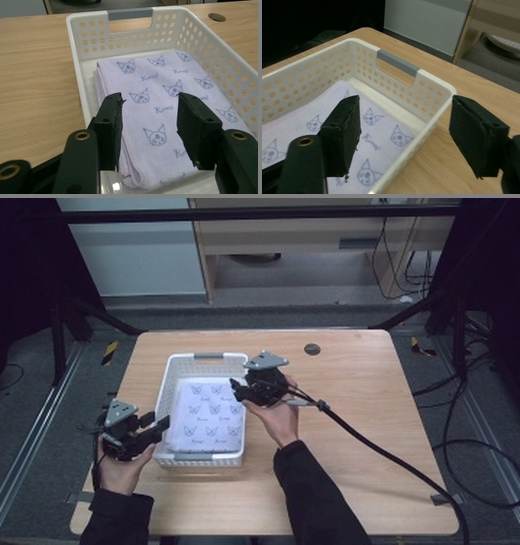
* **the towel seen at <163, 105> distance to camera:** 236 millimetres.
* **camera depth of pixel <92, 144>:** 66 millimetres.
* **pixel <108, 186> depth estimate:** 191 millimetres.
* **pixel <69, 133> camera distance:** 234 millimetres.
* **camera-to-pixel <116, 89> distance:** 246 millimetres.
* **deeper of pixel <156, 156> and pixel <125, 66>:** Pixel <125, 66>.
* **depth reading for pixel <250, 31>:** 442 millimetres.
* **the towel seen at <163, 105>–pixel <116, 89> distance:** 68 millimetres.
